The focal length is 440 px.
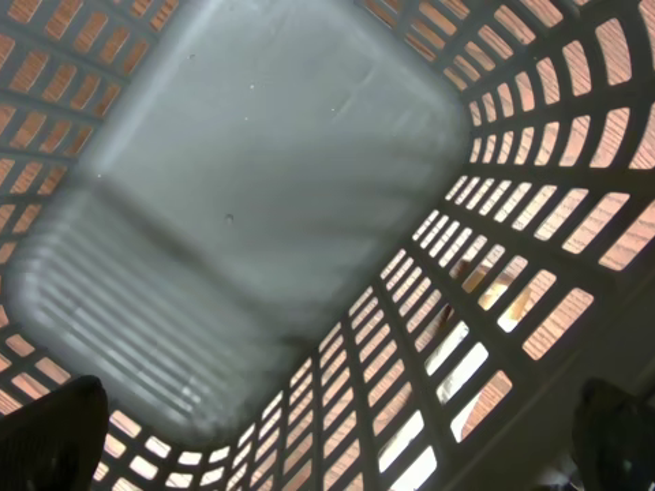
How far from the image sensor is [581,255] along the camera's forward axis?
151 mm

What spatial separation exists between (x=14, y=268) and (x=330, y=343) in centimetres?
25.8

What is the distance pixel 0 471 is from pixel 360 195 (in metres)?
0.296

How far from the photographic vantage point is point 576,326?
0.132 m

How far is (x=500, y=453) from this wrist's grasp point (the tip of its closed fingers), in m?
0.061

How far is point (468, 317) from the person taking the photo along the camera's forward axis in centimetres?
19.1

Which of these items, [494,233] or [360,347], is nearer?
[494,233]

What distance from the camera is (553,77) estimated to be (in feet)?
0.685

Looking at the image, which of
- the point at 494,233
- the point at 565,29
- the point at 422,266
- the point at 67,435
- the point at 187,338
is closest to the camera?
the point at 67,435

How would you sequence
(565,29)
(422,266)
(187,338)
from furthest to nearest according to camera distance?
(187,338)
(422,266)
(565,29)

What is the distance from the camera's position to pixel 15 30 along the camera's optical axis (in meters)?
0.231

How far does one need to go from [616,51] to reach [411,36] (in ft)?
0.528

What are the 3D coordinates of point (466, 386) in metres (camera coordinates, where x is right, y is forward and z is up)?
(0.051, 0.160, -0.052)

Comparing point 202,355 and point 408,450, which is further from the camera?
point 202,355

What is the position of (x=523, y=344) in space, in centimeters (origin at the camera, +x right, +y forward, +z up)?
(6.6, 14.8, -3.3)

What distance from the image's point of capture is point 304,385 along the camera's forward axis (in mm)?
316

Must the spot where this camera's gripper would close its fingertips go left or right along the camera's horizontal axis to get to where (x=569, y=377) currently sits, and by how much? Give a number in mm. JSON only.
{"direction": "right", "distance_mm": 66}

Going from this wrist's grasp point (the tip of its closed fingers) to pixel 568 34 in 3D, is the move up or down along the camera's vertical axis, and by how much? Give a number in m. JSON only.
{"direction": "up", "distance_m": 0.125}

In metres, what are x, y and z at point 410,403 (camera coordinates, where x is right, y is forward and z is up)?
(0.035, 0.186, -0.067)

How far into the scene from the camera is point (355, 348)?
28.3cm

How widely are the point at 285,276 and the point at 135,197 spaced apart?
13.4cm

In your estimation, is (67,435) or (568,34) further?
(568,34)

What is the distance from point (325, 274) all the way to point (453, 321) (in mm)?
165

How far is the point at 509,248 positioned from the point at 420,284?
0.070 metres

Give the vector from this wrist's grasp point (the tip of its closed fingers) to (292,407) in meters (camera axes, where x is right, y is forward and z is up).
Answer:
(-0.025, 0.215, -0.079)

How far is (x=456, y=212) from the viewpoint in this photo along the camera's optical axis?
0.940ft

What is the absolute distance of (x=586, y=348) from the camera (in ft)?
0.399
